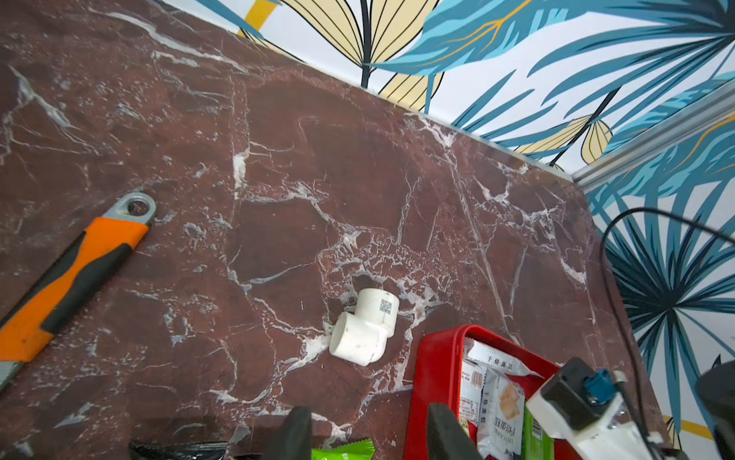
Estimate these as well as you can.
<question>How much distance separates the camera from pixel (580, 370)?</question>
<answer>approximately 21.9 cm</answer>
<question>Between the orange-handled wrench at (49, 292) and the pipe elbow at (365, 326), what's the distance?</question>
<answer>approximately 20.2 cm</answer>
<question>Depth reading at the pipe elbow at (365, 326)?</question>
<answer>approximately 24.7 cm</answer>
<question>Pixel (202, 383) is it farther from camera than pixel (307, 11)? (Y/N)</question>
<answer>N</answer>
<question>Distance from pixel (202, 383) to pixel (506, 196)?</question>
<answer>approximately 45.9 cm</answer>
